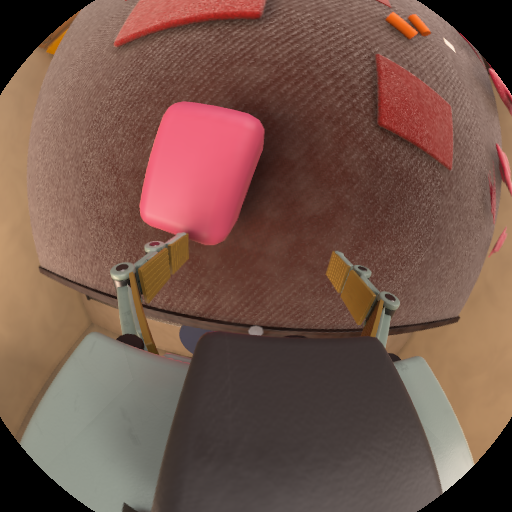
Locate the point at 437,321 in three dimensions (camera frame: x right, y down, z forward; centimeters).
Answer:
(70.1, 25.3, 41.9)

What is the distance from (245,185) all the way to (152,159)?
0.116 meters

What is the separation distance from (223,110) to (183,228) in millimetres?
142

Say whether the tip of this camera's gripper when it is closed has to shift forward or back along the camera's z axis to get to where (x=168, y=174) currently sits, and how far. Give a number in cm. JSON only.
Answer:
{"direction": "back", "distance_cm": 3.3}

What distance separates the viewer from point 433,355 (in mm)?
1083

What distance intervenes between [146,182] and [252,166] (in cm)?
12.8

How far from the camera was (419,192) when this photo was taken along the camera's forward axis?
10.54 inches

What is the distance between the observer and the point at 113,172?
0.272 meters

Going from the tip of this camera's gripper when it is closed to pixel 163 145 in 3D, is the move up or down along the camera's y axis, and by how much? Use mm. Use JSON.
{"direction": "up", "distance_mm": 122}

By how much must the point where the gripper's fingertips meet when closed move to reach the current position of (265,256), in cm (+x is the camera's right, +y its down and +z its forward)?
(1.3, 0.2, 13.4)

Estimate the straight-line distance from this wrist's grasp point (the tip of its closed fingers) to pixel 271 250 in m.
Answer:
0.131

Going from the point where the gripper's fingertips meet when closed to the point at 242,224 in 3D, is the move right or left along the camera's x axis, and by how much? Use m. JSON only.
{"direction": "left", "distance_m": 0.028}

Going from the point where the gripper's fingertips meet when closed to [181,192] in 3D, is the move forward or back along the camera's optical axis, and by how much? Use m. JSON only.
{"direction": "back", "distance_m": 0.025}

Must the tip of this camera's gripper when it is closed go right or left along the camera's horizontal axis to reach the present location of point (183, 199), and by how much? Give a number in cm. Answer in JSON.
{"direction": "left", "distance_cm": 8.4}

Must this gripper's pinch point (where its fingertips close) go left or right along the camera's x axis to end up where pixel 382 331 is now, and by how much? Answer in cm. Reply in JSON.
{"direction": "right", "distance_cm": 8.0}

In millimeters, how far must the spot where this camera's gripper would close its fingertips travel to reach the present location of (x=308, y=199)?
156

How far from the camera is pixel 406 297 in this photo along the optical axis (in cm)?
37.6

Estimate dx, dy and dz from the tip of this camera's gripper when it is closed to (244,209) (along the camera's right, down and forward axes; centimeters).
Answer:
(-2.4, -7.9, 10.0)

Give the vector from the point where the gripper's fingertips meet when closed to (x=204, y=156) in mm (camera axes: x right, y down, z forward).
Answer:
(-58, -102, -40)

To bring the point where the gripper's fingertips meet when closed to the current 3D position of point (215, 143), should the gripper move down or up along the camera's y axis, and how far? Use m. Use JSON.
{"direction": "up", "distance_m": 0.114}
